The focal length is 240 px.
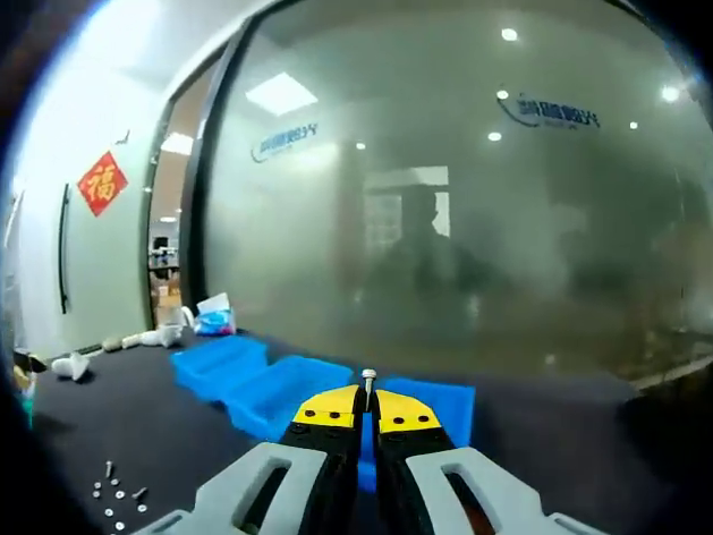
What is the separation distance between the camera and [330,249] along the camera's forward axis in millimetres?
500

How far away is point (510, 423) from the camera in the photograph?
8.61 inches

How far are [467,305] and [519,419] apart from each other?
0.219 metres

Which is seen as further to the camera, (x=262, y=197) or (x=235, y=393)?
(x=262, y=197)

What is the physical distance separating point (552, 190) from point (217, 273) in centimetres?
92.0

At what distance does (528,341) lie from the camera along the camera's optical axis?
335 mm

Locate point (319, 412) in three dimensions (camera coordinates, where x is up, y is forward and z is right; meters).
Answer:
(-0.057, 0.082, -0.016)

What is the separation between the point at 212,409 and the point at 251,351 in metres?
0.151

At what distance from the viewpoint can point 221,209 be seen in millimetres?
683

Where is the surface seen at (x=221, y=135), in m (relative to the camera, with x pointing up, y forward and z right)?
(0.495, 0.696, -0.511)

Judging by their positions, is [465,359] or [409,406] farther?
[465,359]

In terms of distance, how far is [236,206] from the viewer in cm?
64.2

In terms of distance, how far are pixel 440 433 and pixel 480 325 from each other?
1.205 ft

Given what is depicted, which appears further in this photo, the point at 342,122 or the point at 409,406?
the point at 342,122

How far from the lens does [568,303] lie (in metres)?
0.298

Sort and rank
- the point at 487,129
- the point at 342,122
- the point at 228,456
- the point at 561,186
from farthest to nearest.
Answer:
1. the point at 342,122
2. the point at 487,129
3. the point at 561,186
4. the point at 228,456

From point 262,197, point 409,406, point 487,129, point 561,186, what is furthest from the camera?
point 262,197

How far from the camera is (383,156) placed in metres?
0.435

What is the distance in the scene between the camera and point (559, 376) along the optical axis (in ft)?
0.949

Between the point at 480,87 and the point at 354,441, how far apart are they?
0.555m

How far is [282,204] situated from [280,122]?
0.248m

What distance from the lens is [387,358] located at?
1.508ft

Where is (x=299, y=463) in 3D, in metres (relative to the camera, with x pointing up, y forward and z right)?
(-0.056, 0.051, -0.018)
